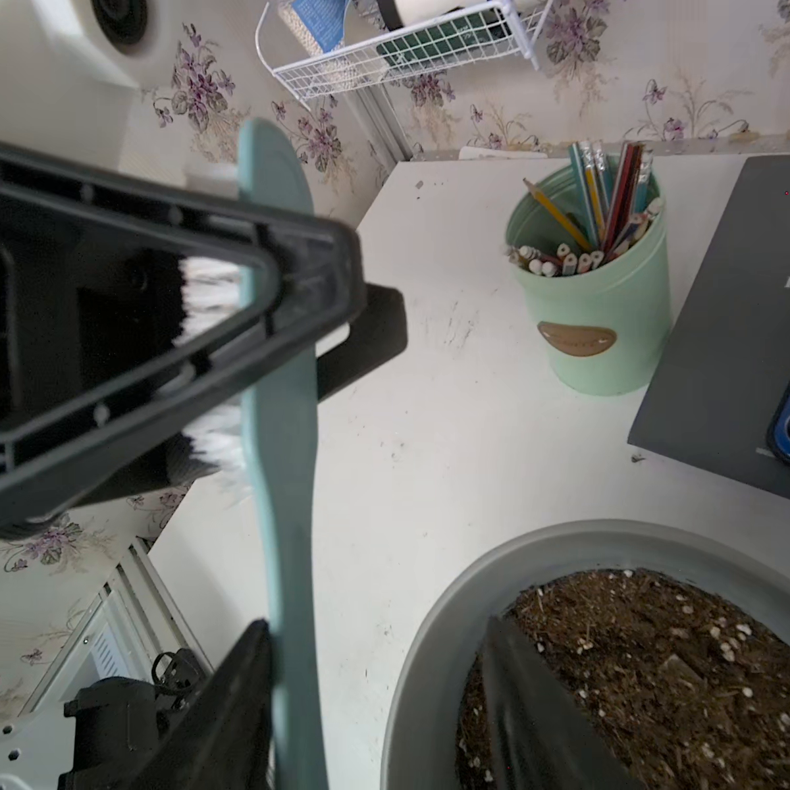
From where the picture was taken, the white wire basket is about 341 millimeters away.
